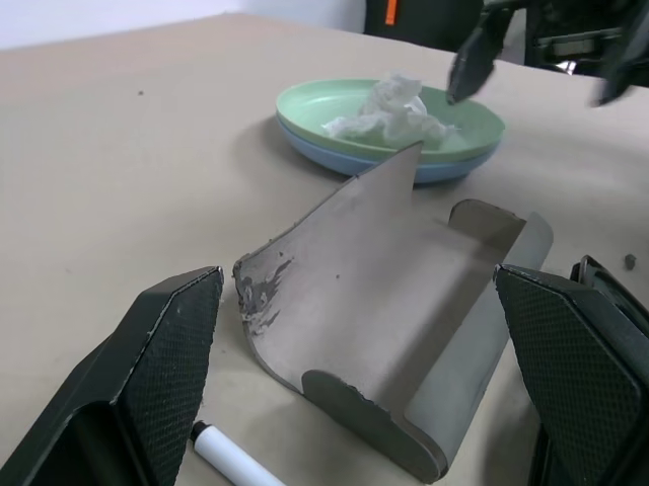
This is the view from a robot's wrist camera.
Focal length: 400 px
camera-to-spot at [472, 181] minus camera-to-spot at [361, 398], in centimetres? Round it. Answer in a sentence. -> How much farther the spot at [472, 181] is than the spot at [361, 398] from the camera: 18cm.
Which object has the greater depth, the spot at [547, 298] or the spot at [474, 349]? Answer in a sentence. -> From the camera's viewpoint, the farther of the spot at [547, 298] and the spot at [474, 349] is the spot at [474, 349].
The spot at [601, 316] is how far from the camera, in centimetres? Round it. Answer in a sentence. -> From where the picture was taken, the spot at [601, 316] is about 7cm away.
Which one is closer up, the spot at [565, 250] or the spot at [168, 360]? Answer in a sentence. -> Checking the spot at [565, 250] against the spot at [168, 360], the one with less depth is the spot at [168, 360].
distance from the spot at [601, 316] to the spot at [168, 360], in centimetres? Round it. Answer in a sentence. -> The spot at [601, 316] and the spot at [168, 360] sit about 8cm from each other.
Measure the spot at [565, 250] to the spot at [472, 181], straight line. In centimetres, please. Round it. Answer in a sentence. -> The spot at [472, 181] lies at a distance from the spot at [565, 250] of about 9cm.
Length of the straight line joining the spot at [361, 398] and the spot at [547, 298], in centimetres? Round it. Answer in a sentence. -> The distance of the spot at [361, 398] from the spot at [547, 298] is about 7cm.
